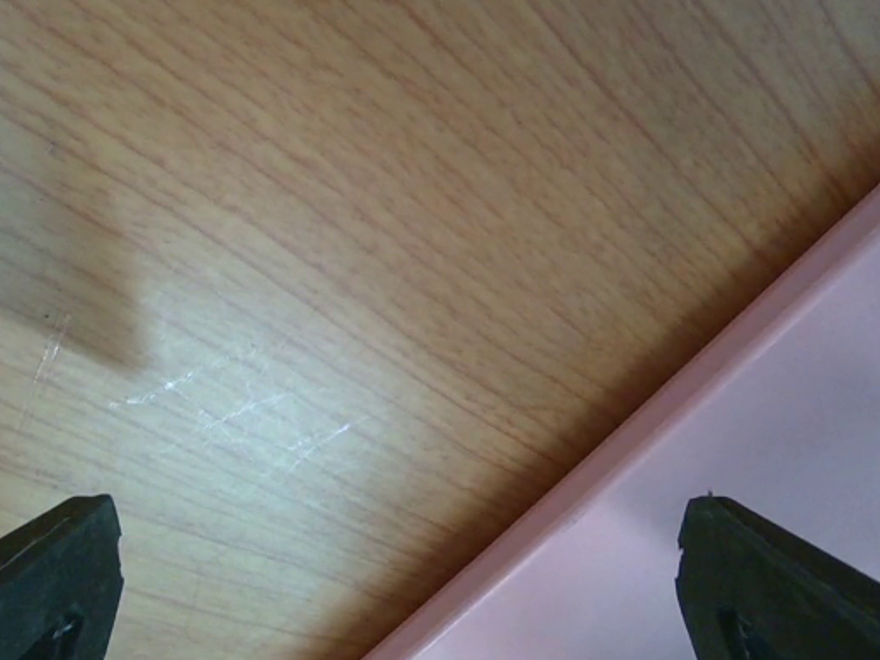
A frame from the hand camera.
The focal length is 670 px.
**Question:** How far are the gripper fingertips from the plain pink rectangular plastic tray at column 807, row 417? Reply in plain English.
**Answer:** The separation between the fingertips and the plain pink rectangular plastic tray at column 807, row 417 measures 11.8cm.

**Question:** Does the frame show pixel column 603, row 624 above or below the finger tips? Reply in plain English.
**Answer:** In the frame, pixel column 603, row 624 is below the finger tips.

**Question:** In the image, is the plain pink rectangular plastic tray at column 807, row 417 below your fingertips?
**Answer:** No.

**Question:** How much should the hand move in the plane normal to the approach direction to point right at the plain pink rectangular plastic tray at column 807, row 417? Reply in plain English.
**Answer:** The in-plane displacement from the gripper axis to the plain pink rectangular plastic tray at column 807, row 417 amounts to 9.9cm to the right and 2.2cm down.

